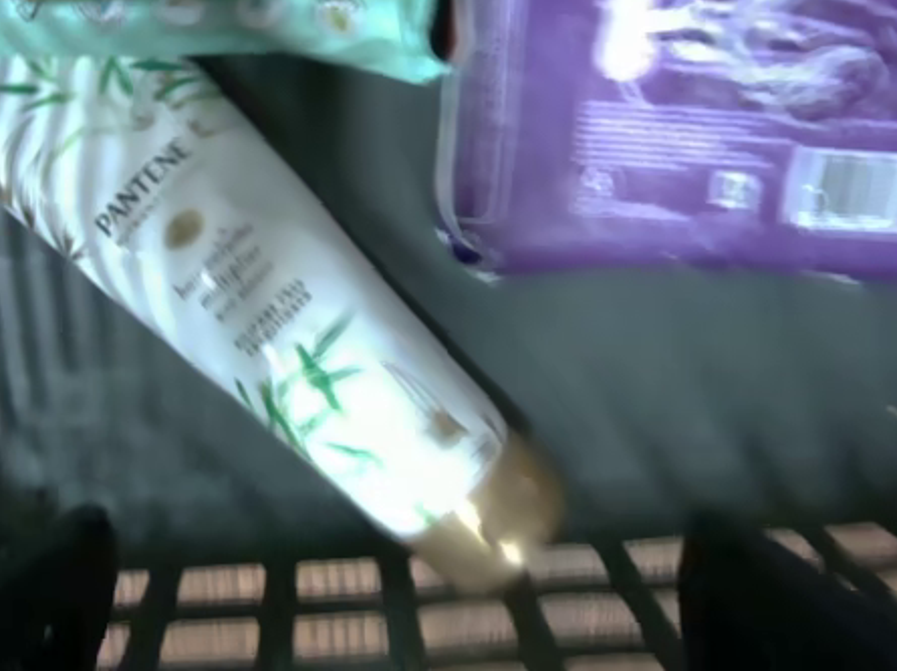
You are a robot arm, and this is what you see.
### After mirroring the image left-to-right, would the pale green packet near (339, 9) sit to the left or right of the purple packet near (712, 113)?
right

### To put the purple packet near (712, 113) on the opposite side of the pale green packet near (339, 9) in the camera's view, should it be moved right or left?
left

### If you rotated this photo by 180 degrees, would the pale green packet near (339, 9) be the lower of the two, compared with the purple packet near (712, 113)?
yes

